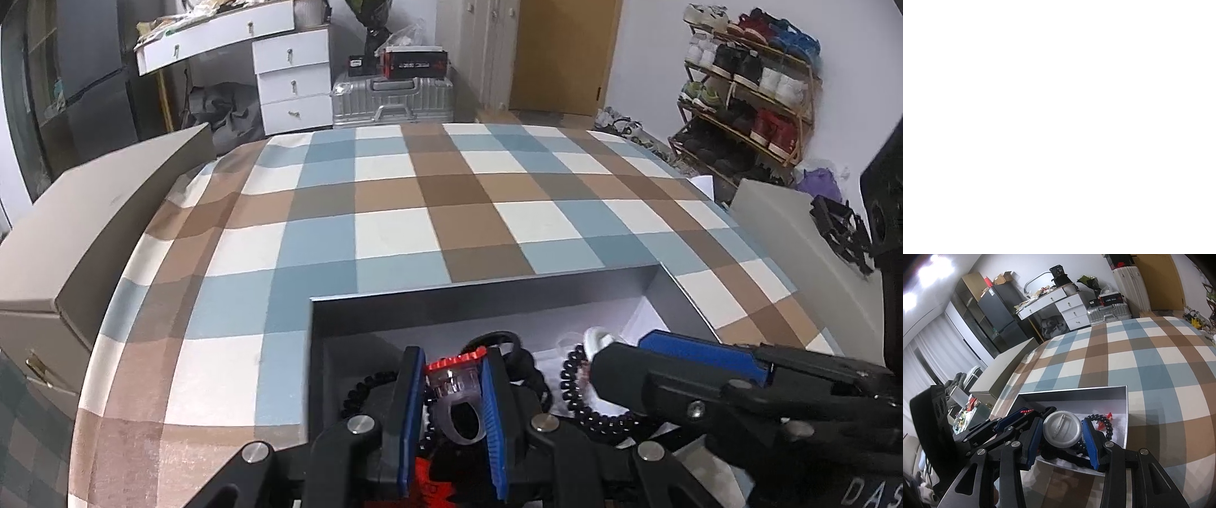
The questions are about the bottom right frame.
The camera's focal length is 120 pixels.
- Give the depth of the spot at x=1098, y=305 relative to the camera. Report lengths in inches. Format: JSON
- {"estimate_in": 42.3}
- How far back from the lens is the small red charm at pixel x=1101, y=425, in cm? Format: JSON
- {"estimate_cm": 15.9}
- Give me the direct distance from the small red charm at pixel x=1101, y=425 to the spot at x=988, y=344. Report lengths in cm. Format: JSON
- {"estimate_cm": 287.9}
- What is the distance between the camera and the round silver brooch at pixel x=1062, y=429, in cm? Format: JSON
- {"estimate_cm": 12.1}
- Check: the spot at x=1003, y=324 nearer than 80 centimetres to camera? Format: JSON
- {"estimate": false}
